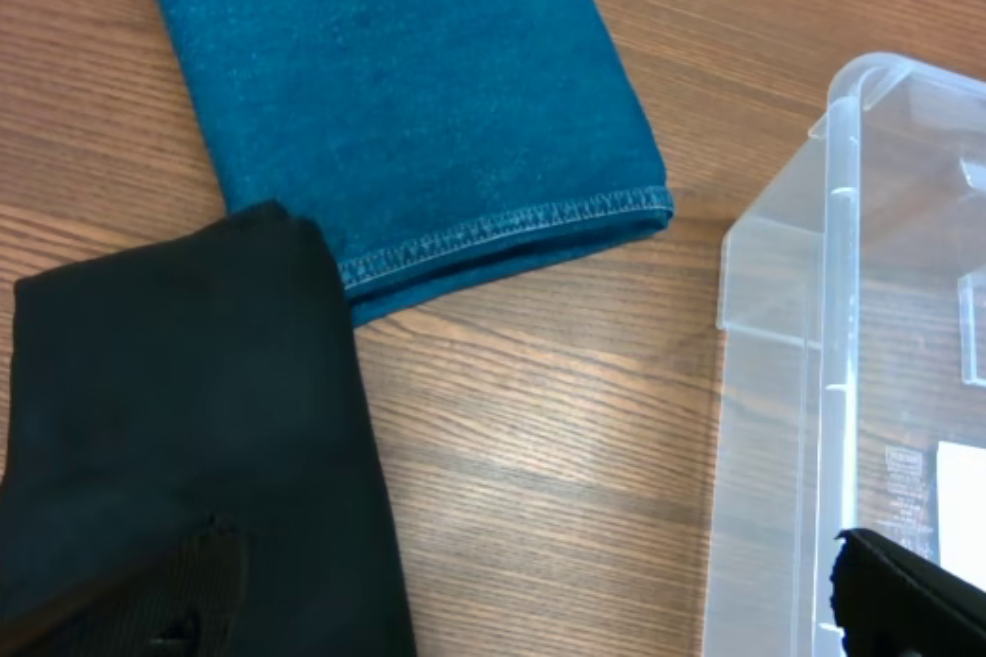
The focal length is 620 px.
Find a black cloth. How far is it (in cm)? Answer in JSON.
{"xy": [190, 417], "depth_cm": 24.6}
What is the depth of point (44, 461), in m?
0.242
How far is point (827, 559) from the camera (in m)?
0.203
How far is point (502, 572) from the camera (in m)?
0.305
